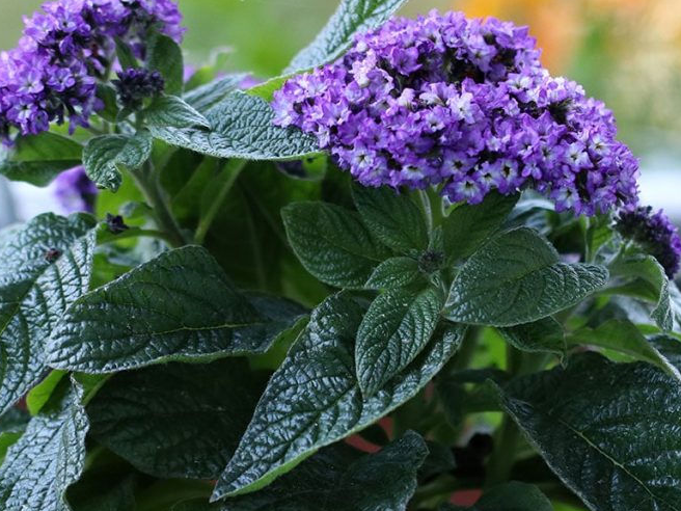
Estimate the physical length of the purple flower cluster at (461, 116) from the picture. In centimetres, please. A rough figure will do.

8 cm

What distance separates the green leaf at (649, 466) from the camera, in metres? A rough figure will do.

0.41 m

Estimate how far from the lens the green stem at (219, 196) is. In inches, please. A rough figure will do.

18 in

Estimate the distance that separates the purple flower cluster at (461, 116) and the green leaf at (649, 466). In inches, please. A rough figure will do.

4 in

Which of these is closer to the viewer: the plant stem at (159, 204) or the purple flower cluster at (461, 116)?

the purple flower cluster

